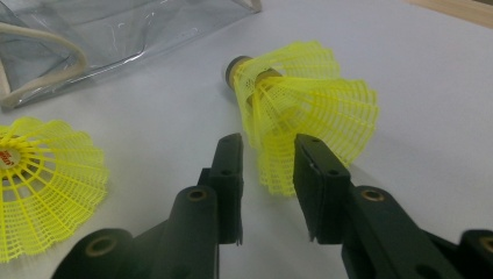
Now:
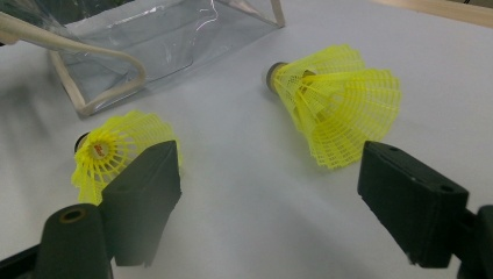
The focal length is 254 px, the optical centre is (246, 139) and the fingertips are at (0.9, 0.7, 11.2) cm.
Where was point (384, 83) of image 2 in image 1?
[358, 95]
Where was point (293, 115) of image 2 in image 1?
[246, 125]
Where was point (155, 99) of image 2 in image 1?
[97, 91]
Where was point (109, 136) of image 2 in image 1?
[18, 141]
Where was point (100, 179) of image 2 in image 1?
[0, 197]
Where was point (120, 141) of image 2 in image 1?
[34, 147]
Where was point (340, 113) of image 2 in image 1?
[307, 124]
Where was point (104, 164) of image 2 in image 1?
[12, 175]
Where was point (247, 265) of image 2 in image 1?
out of view
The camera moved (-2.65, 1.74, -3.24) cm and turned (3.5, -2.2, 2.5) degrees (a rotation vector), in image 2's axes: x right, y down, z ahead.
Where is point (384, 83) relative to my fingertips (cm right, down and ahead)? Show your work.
Match in image 1: (358, 95)
Lens distortion: small
With the camera's turn undone = (358, 95) rotated by (-3.5, 2.2, -2.5) degrees = (367, 105)
Shift in y = 105 − 83 = 22 px
Pixels from centre = 105 − 139 = -34 px
Depth = (focal length × move down − pixels from centre × move ahead) / shift = (254 × 1.74 − (-34) × (-3.24)) / 22 = (441.96 − 110.16) / 22 = 331.8 / 22 = 15.1 cm
Right of the camera = (x − centre x) × depth / focal length = (384 − 246) × 15.1 / 254 = 8.2 cm
Down from the camera = (y − centre y) × depth / focal length = (83 − 139) × 15.1 / 254 = -3.3 cm
Offset = (right, down, depth) − fingertips = (8.2, -3.3, 15.1) − (0.9, 0.7, 11.2) = (7.3, -4.0, 3.9) cm
Is that point where the fingertips would close? no
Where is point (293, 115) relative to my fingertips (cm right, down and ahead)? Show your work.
Match in image 1: (246, 125)
Lens distortion: small
With the camera's turn undone = (246, 125) rotated by (-3.5, 2.2, -2.5) degrees = (255, 140)
Shift in x = 255 − 293 = -38 px
Pixels from centre = 255 − 246 = 9 px
Depth = (focal length × move right − pixels from centre × move ahead) / shift = (254 × (-2.65) − 9 × (-3.24)) / (-38) = (-673.1 − (-29.16)) / (-38) = -643.94 / (-38) = 16.9 cm
Right of the camera = (x − centre x) × depth / focal length = (293 − 246) × 16.9 / 254 = 3.1 cm
Down from the camera = (y − centre y) × depth / focal length = (115 − 139) × 16.9 / 254 = -1.6 cm
Offset = (right, down, depth) − fingertips = (3.1, -1.6, 16.9) − (0.9, 0.7, 11.2) = (2.2, -2.3, 5.7) cm
Is that point where the fingertips would close? no
